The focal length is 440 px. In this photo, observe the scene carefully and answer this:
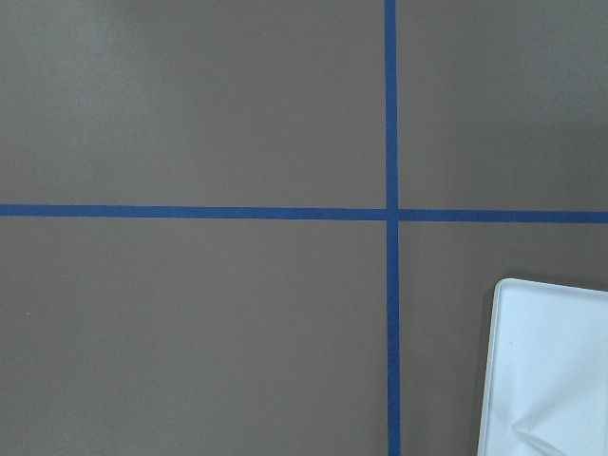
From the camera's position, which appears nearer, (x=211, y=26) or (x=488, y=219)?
(x=488, y=219)

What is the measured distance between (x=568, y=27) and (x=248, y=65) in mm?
289

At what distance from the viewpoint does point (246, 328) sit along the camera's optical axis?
1.218ft

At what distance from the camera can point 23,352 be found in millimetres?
374

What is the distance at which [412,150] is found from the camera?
0.38 m

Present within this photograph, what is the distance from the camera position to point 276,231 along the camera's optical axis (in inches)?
14.95

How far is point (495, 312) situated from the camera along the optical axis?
36.2 centimetres

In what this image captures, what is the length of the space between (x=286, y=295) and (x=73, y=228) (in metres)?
0.20

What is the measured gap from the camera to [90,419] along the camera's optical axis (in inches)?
14.43

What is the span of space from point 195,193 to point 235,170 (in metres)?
0.04

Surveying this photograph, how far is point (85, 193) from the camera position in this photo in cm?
38.8

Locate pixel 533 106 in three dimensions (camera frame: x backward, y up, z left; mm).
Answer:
(-386, 108, -200)

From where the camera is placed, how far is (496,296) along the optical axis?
0.36m

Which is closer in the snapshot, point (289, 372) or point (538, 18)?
point (289, 372)

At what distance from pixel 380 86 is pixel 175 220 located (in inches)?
8.47

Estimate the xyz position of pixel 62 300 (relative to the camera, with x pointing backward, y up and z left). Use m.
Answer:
(-0.378, -0.060, 0.207)

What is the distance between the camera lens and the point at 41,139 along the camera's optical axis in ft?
1.29

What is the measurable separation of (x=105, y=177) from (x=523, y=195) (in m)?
0.36

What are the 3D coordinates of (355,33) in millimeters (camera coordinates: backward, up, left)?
(-398, 177, -46)

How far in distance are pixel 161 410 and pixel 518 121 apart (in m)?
0.39

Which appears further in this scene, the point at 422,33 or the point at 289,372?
the point at 422,33
